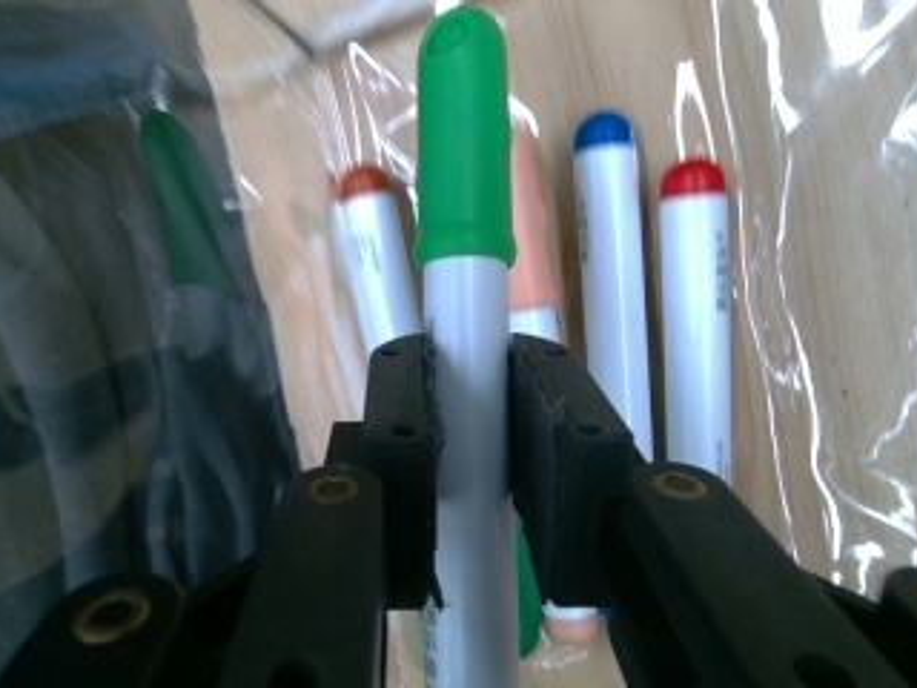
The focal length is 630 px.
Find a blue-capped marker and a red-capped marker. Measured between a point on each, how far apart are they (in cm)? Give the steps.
Blue-capped marker: at (606, 256), depth: about 15.2 cm
Red-capped marker: at (697, 273), depth: about 14.3 cm
Gap across the image: about 1.9 cm
Depth gap = 15.2 - 14.3 = 0.9 cm
Total distance = sqrt(gap across the image^2 + depth gap^2) = sqrt(1.9^2 + 0.9^2) = 2.1 cm
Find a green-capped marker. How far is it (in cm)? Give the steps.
Pixel: (465, 213)
Opposite edges: (419, 137), (511, 137)
Size in the image = 511 - 419 = 92 px
Actual size: about 1.7 cm
Distance = focal length * actual size / size in the image = 630 * 1.7 / 92 = 11.6 cm
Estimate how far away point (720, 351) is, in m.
0.14
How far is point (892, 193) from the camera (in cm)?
14.3
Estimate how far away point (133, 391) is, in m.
0.22
